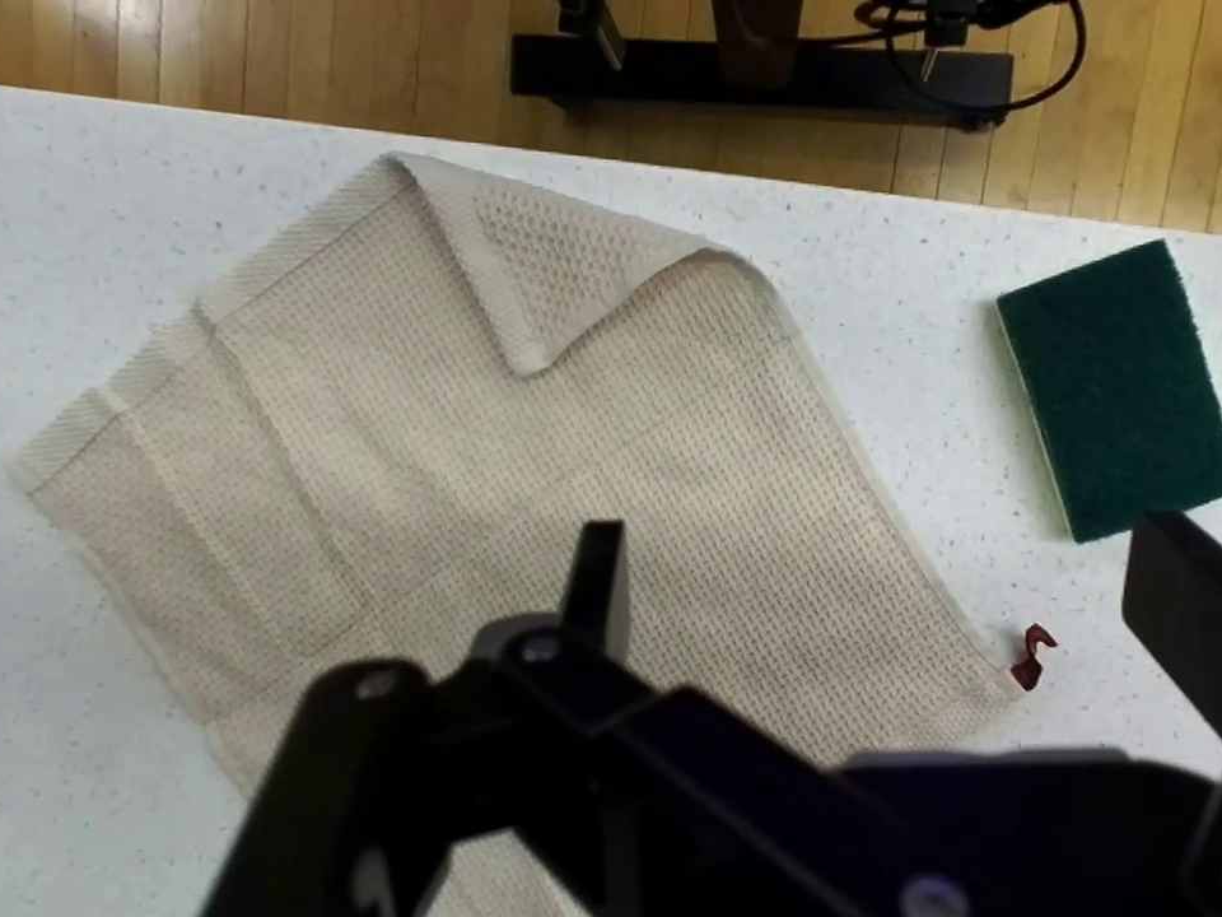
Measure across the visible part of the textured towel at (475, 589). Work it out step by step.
Physical span ≈ 33.1 cm
Opposite edges: (226, 769), (803, 353)
Apparent span = √((803 − 226)² + (769 − 353)²) = 711 px
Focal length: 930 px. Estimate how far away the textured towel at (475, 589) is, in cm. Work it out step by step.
Depth = focal length × physical span ÷ apparent span = 930 × 33.1 ÷ 711 = 43.3 cm
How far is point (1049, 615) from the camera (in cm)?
41.1
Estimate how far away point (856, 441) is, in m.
0.405
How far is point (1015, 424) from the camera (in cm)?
40.1
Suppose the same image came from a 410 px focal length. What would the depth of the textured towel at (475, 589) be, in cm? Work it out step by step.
Depth = focal length × physical span ÷ apparent span = 410 × 33.1 ÷ 711 = 19.1 cm
